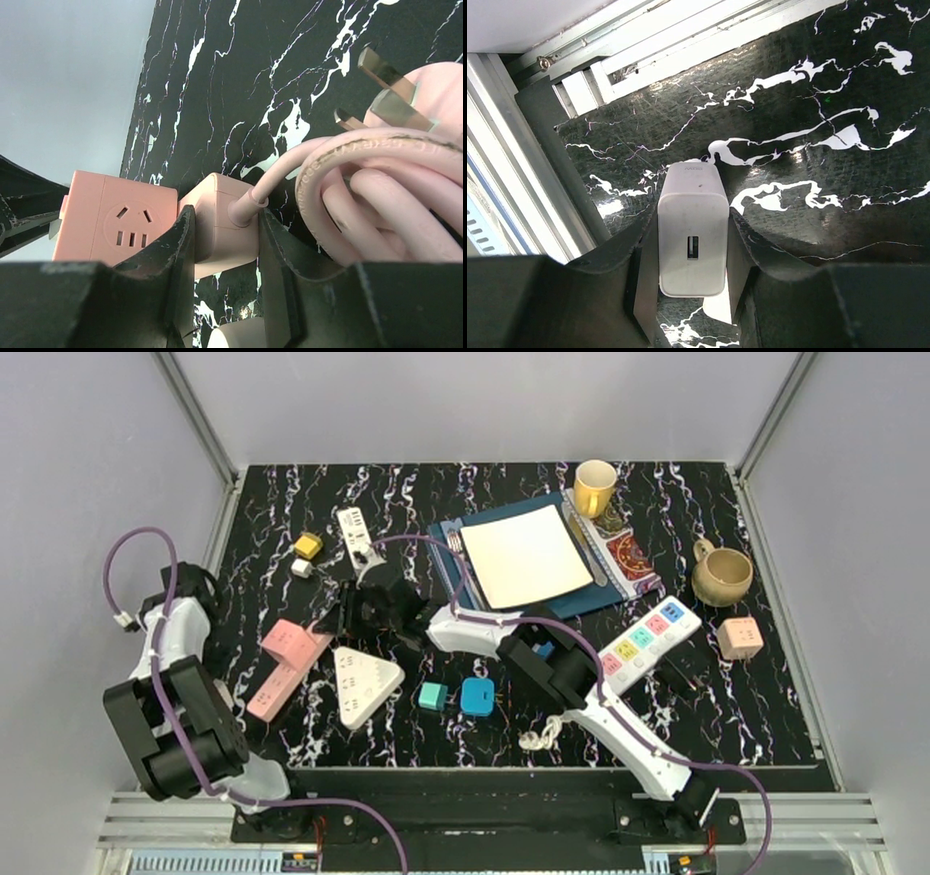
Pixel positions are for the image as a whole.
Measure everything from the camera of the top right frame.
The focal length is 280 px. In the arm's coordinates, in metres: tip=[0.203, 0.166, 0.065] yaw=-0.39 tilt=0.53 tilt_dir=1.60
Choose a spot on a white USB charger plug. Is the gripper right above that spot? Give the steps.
White USB charger plug: pixel (693, 239)
Going straight down, the gripper lands at: (695, 213)
Offset right in the picture ≈ 0.004 m
Offset up in the picture ≈ 0.000 m
Picture right, in the arm's axes = (cos(yaw), sin(yaw)) = (cos(-0.39), sin(-0.39)) = (0.925, -0.380)
Picture up, in the arm's axes = (-sin(yaw), cos(yaw)) = (0.380, 0.925)
Move = offset right × picture right + offset up × picture up = 0.004 × (0.925, -0.380) + 0.000 × (0.380, 0.925) = (0.004, -0.002) m
Target = tip + move = (0.203, 0.166) + (0.004, -0.002) = (0.207, 0.164) m
Length of the move = √(0.004² + (-0.002)²) = 0.004 m
Lined up (within 0.02 m)? 0.004 < 0.02, so yes
